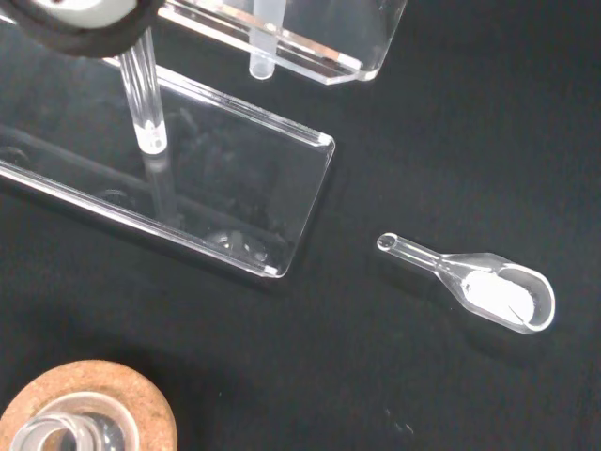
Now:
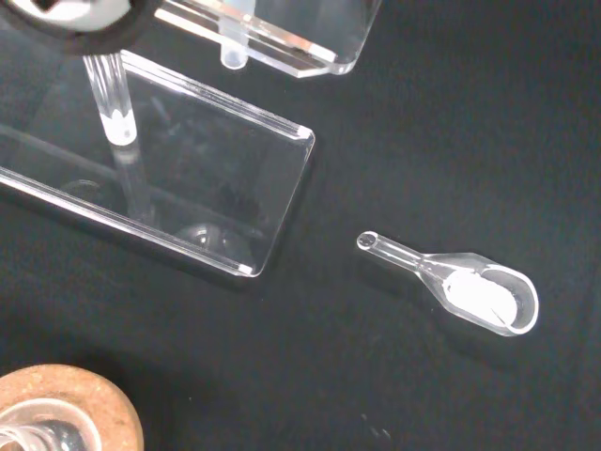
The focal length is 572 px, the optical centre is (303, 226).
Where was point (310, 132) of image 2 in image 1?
[330, 139]
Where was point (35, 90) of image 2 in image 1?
[70, 104]
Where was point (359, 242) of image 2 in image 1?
[379, 244]
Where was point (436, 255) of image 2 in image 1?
[454, 255]
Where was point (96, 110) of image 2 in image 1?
[130, 121]
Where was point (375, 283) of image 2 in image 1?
[395, 283]
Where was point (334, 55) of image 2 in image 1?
[360, 63]
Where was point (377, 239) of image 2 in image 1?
[397, 240]
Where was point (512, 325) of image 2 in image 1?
[530, 323]
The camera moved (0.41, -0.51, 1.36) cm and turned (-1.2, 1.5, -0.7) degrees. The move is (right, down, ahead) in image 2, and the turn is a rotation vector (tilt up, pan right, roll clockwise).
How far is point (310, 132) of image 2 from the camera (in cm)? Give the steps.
In image 1: (330, 139)
Lens distortion: small
Corrected for the turn = (330, 139) rotated by (1.2, -1.5, 0.7) degrees = (316, 127)
Parallax in x = 316 − 310 = 6 px, too small to triangulate
Depth by eye ≈ 34.0 cm
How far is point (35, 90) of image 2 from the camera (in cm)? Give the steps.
In image 1: (70, 104)
Lens distortion: small
Corrected for the turn = (70, 104) rotated by (1.2, -1.5, 0.7) degrees = (53, 87)
Parallax in x = 53 − 35 = 18 px
Pixels from centre = 53 − 303 = -250 px
Depth = (focal length × move right − pixels from centre × move ahead) / parallax = (572 × 0.41 − (-250) × 1.36) / 18 = (234.52 − (-340)) / 18 = 574.52 / 18 = 31.9 cm
